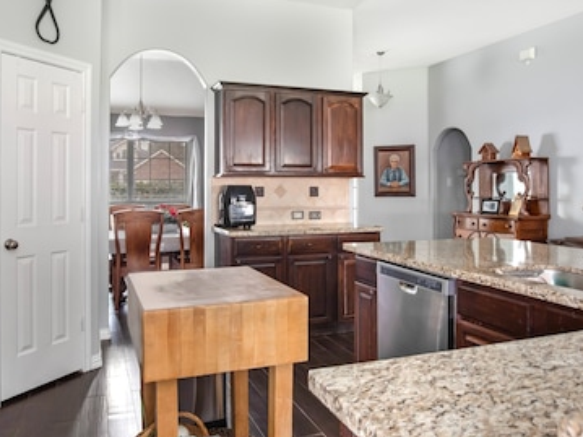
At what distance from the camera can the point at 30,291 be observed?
306cm

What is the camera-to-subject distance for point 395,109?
25.6 feet

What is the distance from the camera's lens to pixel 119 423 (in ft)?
9.08

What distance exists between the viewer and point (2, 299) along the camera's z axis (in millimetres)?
2880

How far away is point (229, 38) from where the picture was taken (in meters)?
4.37

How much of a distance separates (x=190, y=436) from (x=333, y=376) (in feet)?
4.61

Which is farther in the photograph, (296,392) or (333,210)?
(333,210)

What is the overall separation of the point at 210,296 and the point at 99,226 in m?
2.45

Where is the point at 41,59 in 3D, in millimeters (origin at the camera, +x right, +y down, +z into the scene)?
(-1544, -983, 2991)

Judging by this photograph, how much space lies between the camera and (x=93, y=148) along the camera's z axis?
3641mm

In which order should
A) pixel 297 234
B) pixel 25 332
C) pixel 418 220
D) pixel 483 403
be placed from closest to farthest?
pixel 483 403, pixel 25 332, pixel 297 234, pixel 418 220

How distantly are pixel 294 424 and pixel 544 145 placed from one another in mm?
4466

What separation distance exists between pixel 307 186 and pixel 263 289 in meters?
3.04

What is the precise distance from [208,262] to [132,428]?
6.39ft

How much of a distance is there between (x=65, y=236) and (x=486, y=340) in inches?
101

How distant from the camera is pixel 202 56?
4274 mm

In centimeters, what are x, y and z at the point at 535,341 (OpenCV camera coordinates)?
(53, 26, 115)

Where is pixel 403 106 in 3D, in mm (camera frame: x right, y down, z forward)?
(1716, -1741, 7723)

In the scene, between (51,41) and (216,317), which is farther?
(51,41)

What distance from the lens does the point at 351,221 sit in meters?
4.97

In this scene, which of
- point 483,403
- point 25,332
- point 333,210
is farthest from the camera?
point 333,210

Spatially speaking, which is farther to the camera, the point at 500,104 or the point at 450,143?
the point at 450,143

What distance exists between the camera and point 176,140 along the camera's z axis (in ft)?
31.0
